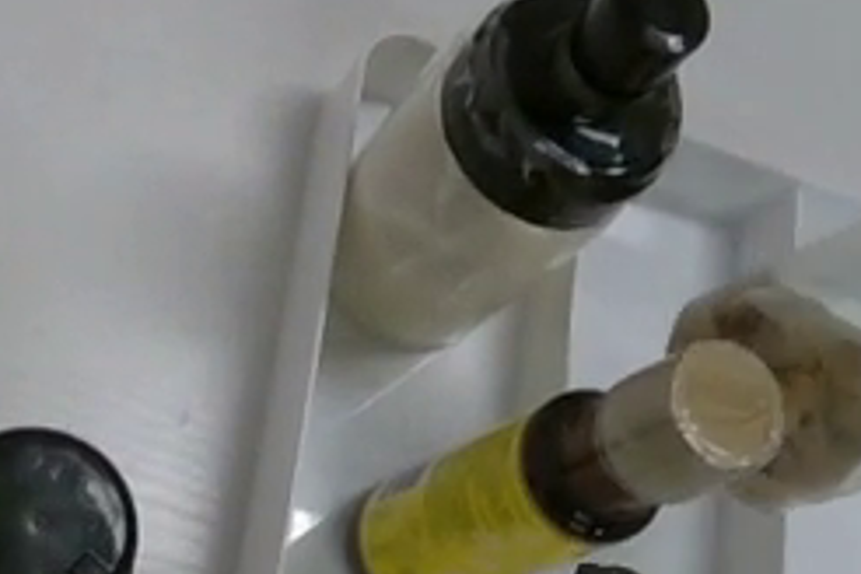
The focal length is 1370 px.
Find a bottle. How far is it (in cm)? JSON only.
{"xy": [537, 124], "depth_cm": 32.2}
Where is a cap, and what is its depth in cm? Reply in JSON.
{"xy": [33, 519], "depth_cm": 26.6}
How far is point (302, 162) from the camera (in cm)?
43.2
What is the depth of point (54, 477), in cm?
26.9
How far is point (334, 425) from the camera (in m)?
0.408
